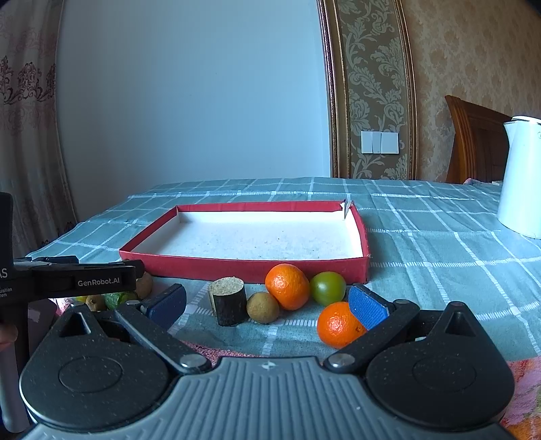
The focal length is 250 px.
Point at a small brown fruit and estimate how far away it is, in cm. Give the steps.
Pixel: (262, 307)
Edges: (247, 308), (279, 308)
Apparent span = 279 - 247 = 32 px
Real span ~ 2.9 cm
Depth = focal length * real span / apparent span = 250 * 2.9 / 32 = 22.7 cm
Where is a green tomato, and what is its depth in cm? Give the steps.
Pixel: (327, 286)
Edges: (311, 293), (345, 281)
Apparent span = sqrt((345 - 311)**2 + (293 - 281)**2) = 36 px
Real span ~ 3.4 cm
Depth = focal length * real span / apparent span = 250 * 3.4 / 36 = 23.6 cm
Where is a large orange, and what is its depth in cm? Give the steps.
Pixel: (286, 281)
Edges: (273, 267), (304, 303)
Apparent span = sqrt((304 - 273)**2 + (303 - 267)**2) = 48 px
Real span ~ 4.4 cm
Depth = focal length * real span / apparent span = 250 * 4.4 / 48 = 22.9 cm
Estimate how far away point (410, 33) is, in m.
0.76
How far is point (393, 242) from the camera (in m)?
0.34
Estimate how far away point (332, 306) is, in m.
0.18
